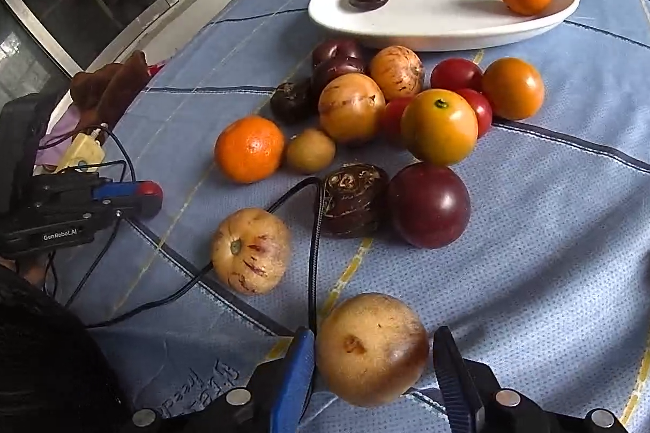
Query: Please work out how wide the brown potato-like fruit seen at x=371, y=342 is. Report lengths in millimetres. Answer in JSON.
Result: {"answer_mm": 42}
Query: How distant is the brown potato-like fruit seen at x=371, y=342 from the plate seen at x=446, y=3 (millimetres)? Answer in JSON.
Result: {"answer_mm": 311}
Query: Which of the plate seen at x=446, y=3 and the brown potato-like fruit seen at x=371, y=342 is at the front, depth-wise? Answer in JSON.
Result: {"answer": "brown potato-like fruit"}
